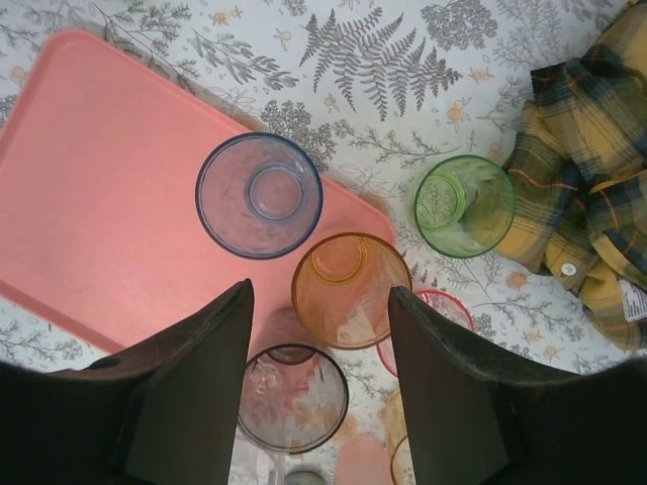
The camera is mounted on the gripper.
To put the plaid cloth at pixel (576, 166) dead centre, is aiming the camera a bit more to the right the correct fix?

yes

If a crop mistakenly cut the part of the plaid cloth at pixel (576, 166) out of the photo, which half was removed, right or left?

right

